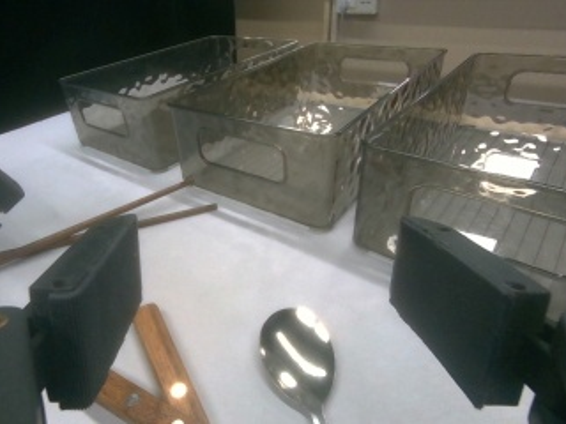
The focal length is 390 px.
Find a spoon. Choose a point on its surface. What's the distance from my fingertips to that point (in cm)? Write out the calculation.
Where the fingertips would meet: pixel (261, 234), depth ~ 11.2 cm
Spoon: pixel (298, 357), depth ~ 19.0 cm
Forward = object depth - fingertip depth = 19.0 - 11.2 = 7.8 cm
Right of the fingertips ~ 2.4 cm
Down from the fingertips ~ 6.6 cm
Distance = sqrt(forward**2 + right**2 + down**2) = sqrt(7.8**2 + 2.4**2 + 6.6**2) = 10.5 cm
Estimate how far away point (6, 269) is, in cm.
27.9
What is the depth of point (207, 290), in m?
0.245
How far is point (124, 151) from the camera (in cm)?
40.4
